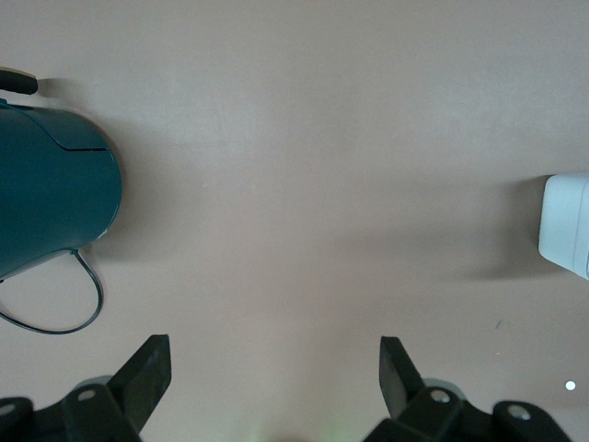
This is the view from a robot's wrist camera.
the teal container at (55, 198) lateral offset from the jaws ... left 0.284 meters
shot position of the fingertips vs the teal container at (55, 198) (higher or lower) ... lower
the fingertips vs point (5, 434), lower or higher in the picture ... higher
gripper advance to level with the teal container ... 0.273 meters
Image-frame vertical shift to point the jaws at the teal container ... up
